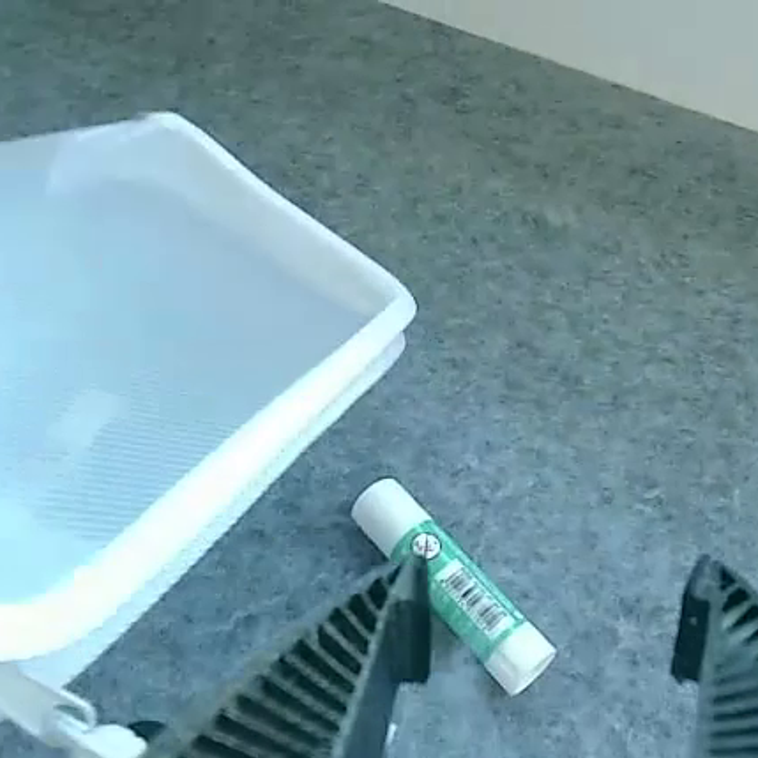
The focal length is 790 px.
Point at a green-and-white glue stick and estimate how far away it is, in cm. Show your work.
Location: (454, 599)
Opposite edges: (363, 494), (538, 676)
Apparent size = sqrt((538 - 363)^2 + (676 - 494)^2) = 252 px
True size: about 8.3 cm
Distance = focal length * true size / apparent size = 790 * 8.3 / 252 = 26.0 cm
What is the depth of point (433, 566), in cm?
25.5
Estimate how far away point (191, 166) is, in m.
0.275
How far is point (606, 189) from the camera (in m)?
0.400
